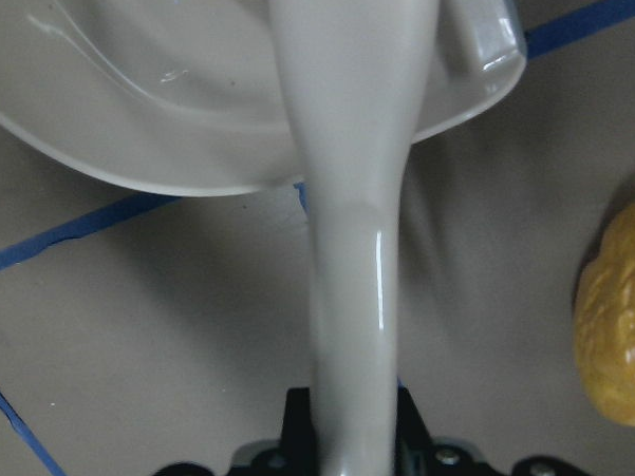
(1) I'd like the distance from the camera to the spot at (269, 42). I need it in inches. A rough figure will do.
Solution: 8 in
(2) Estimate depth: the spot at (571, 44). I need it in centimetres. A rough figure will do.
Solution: 18 cm
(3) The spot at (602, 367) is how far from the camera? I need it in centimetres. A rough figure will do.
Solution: 19 cm
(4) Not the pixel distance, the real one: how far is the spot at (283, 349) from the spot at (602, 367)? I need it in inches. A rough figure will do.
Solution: 6 in
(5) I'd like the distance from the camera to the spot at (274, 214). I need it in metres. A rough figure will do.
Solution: 0.22 m
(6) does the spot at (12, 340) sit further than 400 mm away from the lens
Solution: nope
